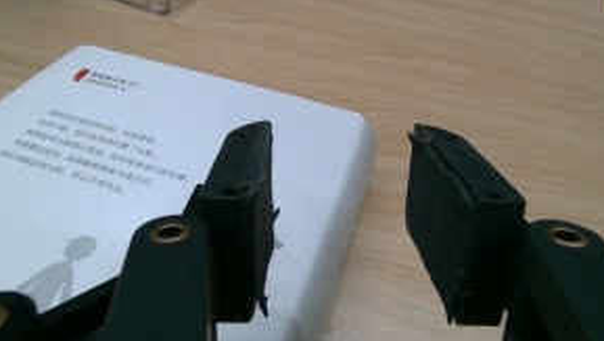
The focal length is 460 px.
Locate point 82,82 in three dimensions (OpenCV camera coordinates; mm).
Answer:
(-97, -39, 198)

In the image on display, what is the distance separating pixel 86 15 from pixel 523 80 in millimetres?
306

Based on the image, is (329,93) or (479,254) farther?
(329,93)

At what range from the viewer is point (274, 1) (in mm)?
356

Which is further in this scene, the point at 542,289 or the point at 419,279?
the point at 419,279

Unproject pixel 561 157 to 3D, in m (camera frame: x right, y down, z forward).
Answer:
(0.141, -0.007, 0.246)

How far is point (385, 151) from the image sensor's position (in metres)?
0.24

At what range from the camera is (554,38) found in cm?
34.4

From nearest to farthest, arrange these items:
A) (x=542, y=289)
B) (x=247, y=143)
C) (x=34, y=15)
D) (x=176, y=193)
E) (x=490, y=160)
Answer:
(x=542, y=289) → (x=247, y=143) → (x=176, y=193) → (x=490, y=160) → (x=34, y=15)

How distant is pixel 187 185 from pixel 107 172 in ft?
0.10

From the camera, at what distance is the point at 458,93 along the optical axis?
0.927ft

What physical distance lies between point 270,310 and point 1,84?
0.22 m

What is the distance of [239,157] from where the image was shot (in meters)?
0.09

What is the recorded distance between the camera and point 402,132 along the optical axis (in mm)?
251

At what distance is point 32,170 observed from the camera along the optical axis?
0.526 feet

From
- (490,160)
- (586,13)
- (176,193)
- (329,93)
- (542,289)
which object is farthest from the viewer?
(586,13)

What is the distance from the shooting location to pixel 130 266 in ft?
0.21

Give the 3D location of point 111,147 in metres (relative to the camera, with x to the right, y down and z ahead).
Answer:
(-0.072, -0.009, 0.171)

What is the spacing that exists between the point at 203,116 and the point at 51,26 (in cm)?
19.1

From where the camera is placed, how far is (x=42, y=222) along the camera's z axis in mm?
145

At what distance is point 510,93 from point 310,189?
0.616 feet

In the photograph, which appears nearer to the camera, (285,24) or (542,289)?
(542,289)
